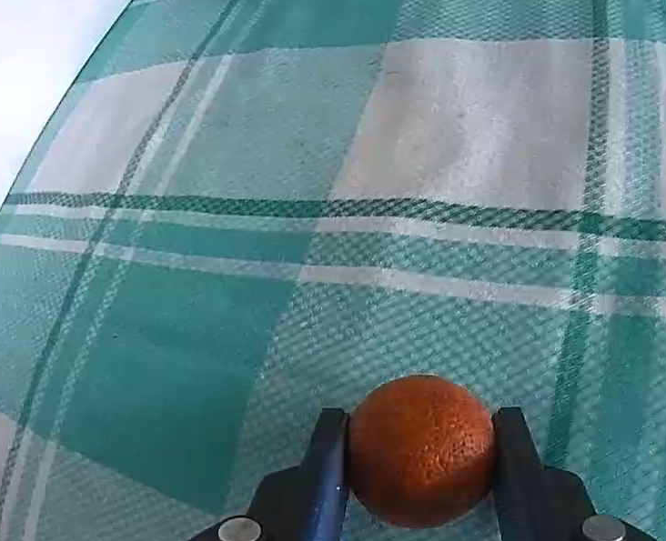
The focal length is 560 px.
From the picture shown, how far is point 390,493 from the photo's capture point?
100 millimetres

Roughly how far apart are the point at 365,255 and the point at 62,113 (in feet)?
0.722

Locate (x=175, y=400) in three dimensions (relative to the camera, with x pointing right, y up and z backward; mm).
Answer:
(-48, -38, -159)

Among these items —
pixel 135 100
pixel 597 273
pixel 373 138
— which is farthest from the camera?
pixel 135 100

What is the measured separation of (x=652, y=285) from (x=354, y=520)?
0.305 ft

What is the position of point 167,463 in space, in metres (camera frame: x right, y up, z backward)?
(-0.049, -0.055, -0.150)

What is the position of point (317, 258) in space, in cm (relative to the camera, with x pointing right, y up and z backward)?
(-0.4, 0.3, -16.4)

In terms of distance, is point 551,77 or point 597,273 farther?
point 551,77

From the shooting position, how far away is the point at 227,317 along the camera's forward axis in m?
0.167

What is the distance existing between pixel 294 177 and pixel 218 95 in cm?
6.8

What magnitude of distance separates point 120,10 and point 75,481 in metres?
0.288

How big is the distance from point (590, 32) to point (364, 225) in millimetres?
108

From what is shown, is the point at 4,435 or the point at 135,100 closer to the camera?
the point at 4,435

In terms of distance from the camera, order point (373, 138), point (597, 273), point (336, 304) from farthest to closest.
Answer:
point (373, 138)
point (336, 304)
point (597, 273)

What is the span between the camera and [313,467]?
0.097 meters

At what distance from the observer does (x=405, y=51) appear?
19.7 cm

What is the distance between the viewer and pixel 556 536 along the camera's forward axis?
72mm

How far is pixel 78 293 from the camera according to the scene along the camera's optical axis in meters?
0.200

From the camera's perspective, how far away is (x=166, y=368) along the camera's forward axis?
0.167 metres

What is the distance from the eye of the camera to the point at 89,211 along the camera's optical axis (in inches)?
8.73

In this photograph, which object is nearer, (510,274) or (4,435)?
(510,274)

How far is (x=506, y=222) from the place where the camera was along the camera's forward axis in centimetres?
14.7

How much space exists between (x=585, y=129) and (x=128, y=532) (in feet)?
0.594
